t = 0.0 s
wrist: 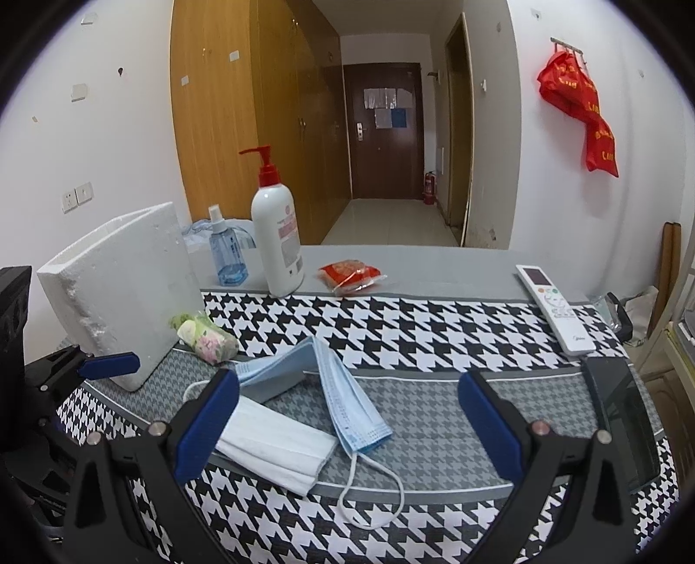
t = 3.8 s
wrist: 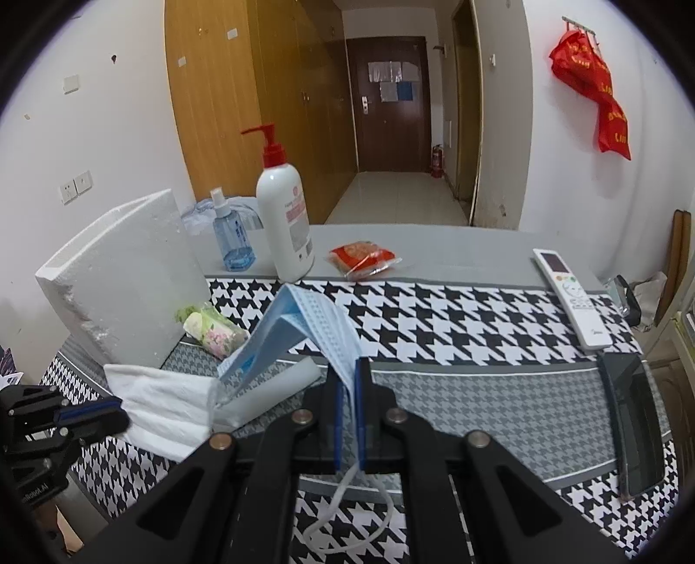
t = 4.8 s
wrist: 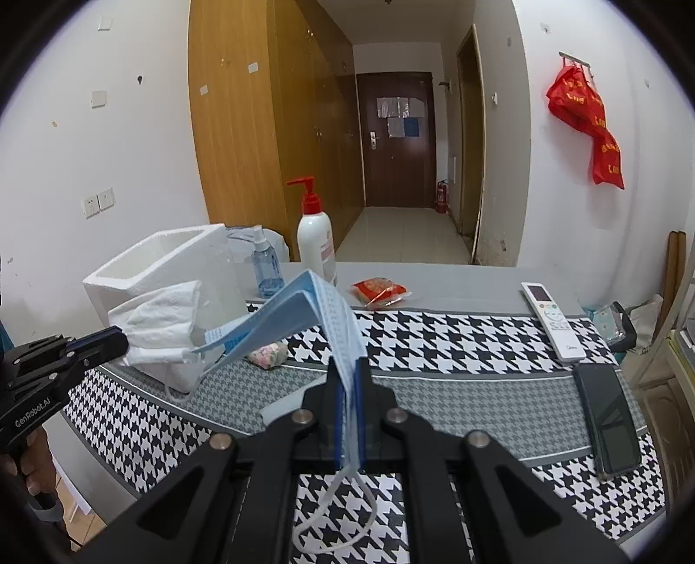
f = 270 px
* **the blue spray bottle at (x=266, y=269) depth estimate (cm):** 43.8
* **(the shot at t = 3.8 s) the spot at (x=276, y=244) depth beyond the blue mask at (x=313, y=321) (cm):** 19.4
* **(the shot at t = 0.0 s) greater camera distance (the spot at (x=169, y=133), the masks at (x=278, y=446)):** spot at (x=169, y=133)
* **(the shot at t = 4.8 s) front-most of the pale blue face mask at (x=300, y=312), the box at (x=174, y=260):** pale blue face mask
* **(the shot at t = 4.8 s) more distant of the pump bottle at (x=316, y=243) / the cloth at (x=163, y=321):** pump bottle
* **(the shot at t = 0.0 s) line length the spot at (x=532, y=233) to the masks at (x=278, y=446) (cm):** 137.9
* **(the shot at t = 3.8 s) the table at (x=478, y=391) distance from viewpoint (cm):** 19.8
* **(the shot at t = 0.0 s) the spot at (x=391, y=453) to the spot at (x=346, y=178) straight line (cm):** 365.8
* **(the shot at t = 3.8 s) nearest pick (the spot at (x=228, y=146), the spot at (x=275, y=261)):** spot at (x=275, y=261)
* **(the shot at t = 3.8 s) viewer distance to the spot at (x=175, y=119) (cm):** 107.7
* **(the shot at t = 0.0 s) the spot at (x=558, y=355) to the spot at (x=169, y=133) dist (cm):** 189.3
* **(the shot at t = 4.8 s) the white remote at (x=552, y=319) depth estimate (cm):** 30.9
